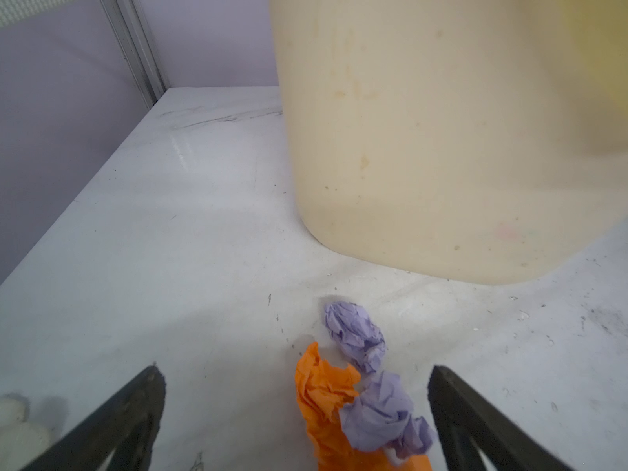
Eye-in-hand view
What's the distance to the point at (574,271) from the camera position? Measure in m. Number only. 0.19
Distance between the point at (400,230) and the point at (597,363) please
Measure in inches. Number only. 5
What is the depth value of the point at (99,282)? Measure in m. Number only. 0.19
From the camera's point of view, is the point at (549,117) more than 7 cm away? Yes
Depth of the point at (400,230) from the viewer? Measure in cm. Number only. 15
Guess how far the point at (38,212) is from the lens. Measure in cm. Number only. 22
